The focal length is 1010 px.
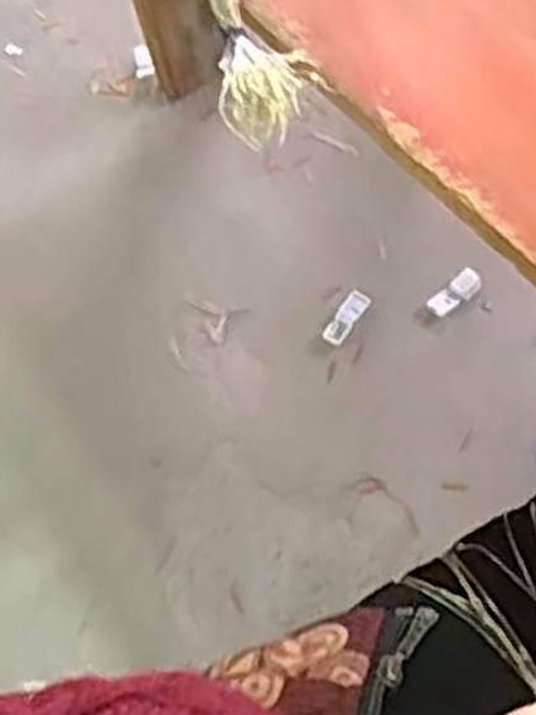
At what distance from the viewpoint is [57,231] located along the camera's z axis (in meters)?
1.019

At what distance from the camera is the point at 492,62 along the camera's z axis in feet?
1.242

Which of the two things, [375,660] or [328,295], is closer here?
[375,660]

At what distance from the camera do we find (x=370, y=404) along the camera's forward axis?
2.981 ft

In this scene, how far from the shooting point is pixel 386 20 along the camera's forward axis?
39.3 centimetres

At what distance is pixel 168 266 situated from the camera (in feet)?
3.217

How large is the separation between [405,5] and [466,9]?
25 mm

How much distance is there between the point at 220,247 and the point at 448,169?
64.4cm

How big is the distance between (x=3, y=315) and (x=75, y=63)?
12.88 inches

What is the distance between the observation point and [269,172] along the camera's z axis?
1.021m

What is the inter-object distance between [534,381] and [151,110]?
1.646 ft

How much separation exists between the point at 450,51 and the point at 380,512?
549mm

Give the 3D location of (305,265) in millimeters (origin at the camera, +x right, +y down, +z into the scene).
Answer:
(37, -89, 973)

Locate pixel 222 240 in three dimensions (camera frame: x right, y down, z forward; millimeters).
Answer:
(-45, -116, 992)

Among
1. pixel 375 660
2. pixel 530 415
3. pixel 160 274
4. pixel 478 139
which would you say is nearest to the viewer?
pixel 478 139

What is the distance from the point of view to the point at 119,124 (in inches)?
42.26

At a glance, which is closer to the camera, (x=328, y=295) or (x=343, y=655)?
(x=343, y=655)

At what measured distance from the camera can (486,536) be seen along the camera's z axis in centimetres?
49.3

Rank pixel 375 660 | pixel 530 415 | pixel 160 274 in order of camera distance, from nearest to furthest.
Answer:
pixel 375 660 → pixel 530 415 → pixel 160 274

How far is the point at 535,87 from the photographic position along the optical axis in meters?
0.370

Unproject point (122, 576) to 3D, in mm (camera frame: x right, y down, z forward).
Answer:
(-119, 180, 884)

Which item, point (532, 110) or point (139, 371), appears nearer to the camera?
point (532, 110)

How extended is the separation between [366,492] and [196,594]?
0.163m
